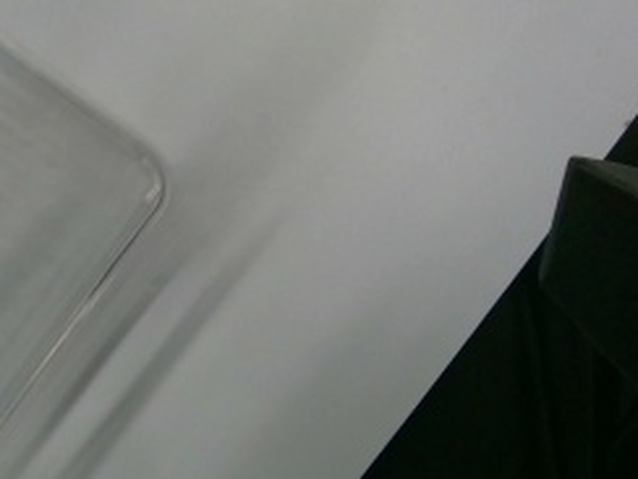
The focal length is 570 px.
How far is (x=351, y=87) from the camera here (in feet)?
0.70

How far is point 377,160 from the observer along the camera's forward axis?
0.22m

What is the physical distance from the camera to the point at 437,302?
23.4 cm

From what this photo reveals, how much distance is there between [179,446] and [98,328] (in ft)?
0.18

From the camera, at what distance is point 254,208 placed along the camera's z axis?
209 mm

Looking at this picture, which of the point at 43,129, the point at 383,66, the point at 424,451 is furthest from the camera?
the point at 424,451

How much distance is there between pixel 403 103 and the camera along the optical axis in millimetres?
219

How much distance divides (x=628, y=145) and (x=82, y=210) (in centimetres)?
21.7

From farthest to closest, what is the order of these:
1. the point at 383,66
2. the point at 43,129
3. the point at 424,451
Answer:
1. the point at 424,451
2. the point at 383,66
3. the point at 43,129

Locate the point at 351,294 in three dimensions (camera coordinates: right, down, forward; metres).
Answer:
(0.012, 0.021, 0.224)

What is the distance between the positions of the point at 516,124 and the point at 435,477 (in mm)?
145

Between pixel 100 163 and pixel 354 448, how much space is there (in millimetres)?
148

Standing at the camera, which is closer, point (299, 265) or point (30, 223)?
point (30, 223)

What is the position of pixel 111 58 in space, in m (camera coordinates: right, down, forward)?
(-0.073, -0.063, 0.189)

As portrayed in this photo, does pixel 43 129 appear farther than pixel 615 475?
No

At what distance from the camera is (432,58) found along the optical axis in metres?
0.22

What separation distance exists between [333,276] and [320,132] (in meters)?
0.06

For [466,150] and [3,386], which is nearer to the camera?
[3,386]

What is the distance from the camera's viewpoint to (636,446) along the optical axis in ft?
0.87

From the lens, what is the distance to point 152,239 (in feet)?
0.66

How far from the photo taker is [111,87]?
19.0 centimetres

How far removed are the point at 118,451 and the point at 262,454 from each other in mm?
55

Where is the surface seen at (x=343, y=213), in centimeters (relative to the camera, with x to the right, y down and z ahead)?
(0.9, -1.0, 21.9)
